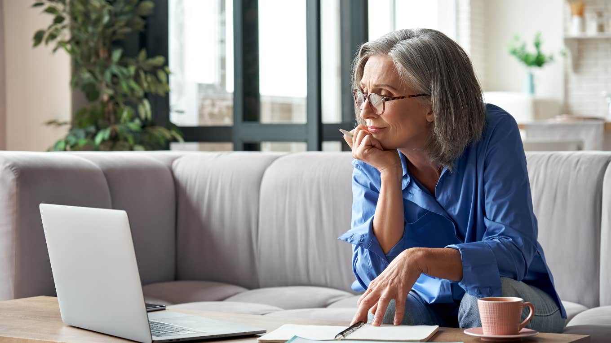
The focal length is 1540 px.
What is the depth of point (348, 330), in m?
2.921
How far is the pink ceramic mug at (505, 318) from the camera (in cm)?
285.1
